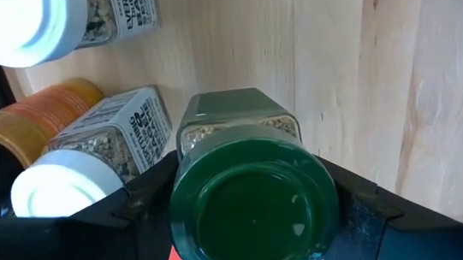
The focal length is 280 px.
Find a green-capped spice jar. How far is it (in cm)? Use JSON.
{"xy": [254, 210], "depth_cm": 7.4}
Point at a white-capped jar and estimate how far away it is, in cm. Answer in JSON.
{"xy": [32, 9], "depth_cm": 8.2}
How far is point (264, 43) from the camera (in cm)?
18.7
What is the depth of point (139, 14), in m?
0.141
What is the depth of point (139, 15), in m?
0.143
